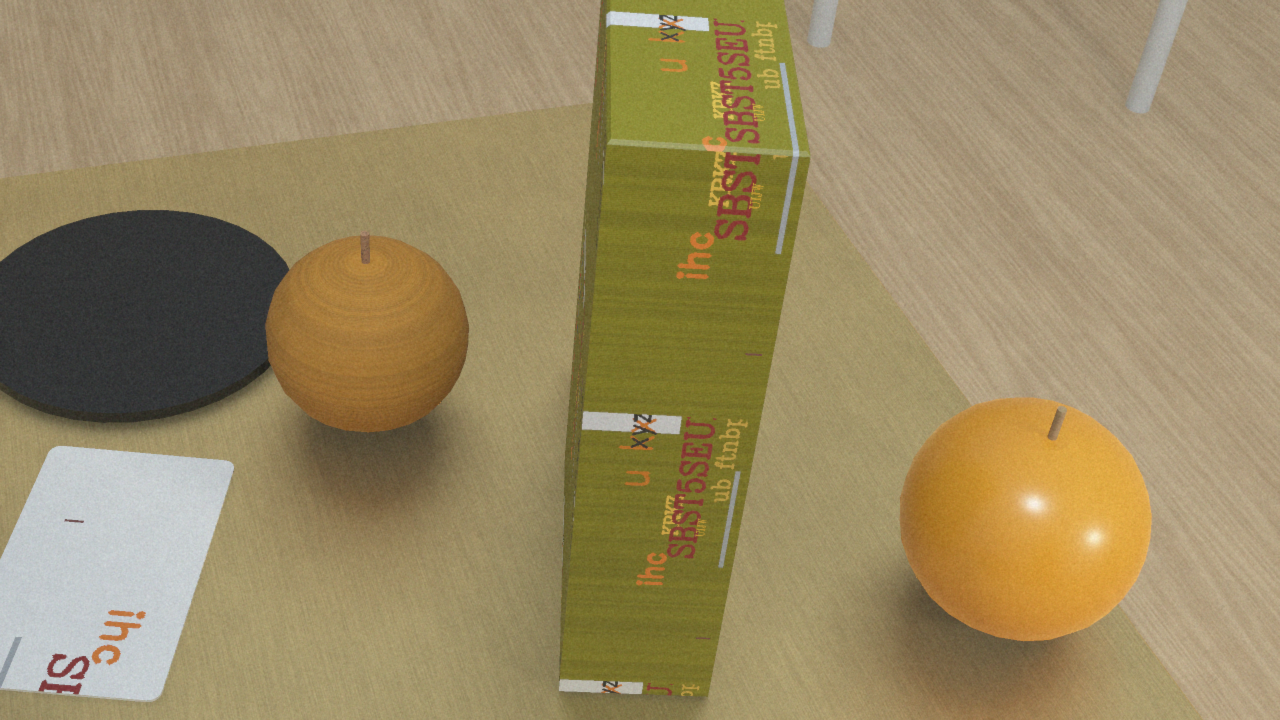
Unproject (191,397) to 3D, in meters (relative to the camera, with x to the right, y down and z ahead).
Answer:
(-0.136, 0.011, 0.483)

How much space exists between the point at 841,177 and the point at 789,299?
117.4 centimetres

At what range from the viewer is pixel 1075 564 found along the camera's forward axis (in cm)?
40.6

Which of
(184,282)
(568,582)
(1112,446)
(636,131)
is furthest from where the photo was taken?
(184,282)

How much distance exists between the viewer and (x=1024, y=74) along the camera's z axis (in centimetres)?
189.4

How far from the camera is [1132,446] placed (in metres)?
1.423

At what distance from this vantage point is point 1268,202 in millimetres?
1735

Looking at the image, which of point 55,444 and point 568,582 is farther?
point 55,444

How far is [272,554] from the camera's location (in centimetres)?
44.5

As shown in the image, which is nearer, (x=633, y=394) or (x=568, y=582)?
(x=633, y=394)

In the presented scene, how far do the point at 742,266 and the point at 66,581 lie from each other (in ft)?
0.722

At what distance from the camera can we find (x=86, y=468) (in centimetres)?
46.2

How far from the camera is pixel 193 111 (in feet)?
5.531

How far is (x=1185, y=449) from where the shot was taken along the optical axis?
142.6 cm

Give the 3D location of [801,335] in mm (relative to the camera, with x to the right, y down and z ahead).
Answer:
(54, -8, 536)

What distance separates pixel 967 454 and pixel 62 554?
24.7cm

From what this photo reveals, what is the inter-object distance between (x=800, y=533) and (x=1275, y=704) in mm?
896
